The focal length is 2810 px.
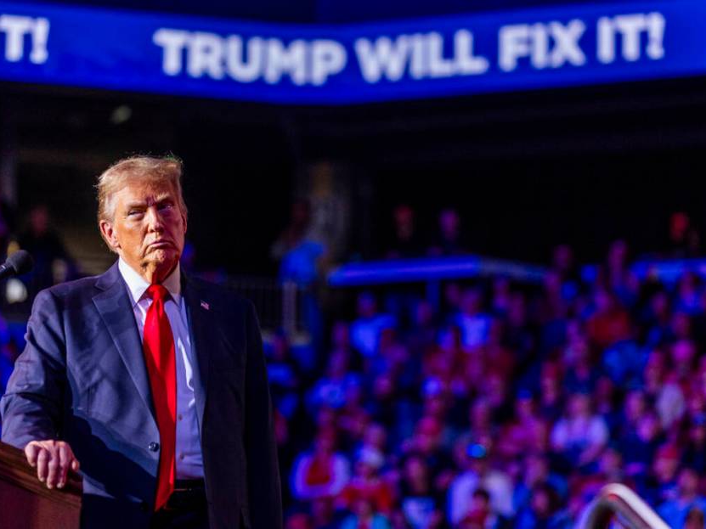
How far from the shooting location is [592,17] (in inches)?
999

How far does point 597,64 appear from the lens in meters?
25.6

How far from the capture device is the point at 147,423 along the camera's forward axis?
20.8 feet

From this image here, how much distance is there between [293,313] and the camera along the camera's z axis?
28222 mm

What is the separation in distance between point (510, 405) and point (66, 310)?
14041 millimetres

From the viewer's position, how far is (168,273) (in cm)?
680

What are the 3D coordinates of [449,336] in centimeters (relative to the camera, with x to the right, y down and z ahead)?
(76, 57, 2227)

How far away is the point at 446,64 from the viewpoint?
87.7 feet

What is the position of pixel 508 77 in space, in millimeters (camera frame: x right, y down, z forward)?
(1455, -1749, 26292)

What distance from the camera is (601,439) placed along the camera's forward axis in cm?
1858

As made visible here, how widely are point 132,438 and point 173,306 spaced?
0.56m

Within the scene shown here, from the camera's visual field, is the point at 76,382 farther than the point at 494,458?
No

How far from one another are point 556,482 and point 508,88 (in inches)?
350

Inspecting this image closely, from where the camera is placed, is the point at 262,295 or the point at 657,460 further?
the point at 262,295

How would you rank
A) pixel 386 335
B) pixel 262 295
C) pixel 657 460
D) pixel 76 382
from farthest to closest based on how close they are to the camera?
pixel 262 295, pixel 386 335, pixel 657 460, pixel 76 382

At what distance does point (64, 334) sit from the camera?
652 centimetres

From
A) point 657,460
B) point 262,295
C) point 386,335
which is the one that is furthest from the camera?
point 262,295

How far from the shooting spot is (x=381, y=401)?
2180 centimetres

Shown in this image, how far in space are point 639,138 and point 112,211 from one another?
22.5 metres

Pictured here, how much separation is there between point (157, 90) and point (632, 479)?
10262 mm

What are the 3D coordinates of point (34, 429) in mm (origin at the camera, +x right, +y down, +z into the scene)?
(-696, 360, 6138)

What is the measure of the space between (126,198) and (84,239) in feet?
79.6
